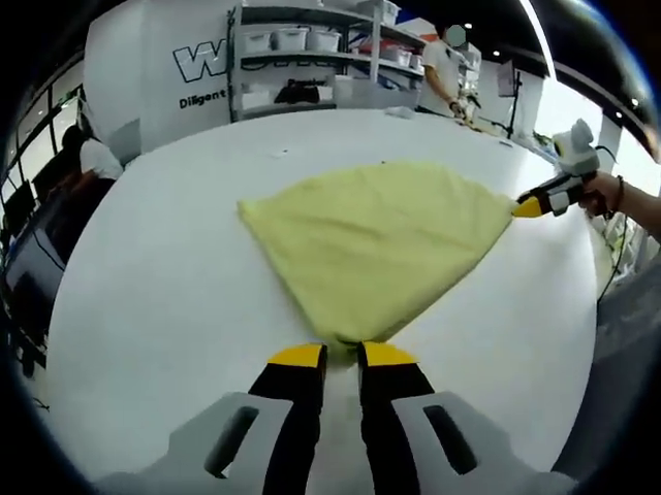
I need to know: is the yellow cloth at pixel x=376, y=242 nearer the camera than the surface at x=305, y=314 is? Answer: No.
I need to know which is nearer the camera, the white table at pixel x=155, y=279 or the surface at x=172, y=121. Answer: The white table at pixel x=155, y=279.
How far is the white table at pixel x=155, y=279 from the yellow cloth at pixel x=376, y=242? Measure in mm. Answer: Roughly 220 millimetres.
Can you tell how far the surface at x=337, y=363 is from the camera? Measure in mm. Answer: Roughly 121 millimetres.
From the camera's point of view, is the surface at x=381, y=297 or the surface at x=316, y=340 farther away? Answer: The surface at x=381, y=297.
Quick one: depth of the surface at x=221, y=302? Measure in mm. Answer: Roughly 150 millimetres.
